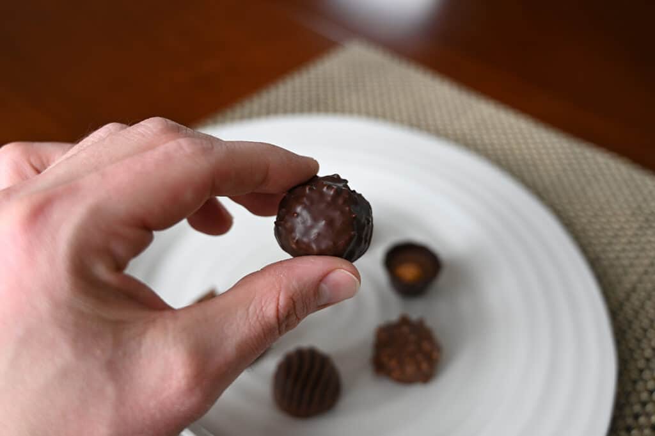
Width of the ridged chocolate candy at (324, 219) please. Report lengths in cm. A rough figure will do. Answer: 3 centimetres
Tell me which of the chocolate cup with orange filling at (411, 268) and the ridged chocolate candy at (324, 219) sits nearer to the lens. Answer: The ridged chocolate candy
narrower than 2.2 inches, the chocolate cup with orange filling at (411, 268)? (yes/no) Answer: Yes
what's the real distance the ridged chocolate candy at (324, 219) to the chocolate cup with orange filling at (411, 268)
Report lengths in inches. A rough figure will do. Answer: 4 inches
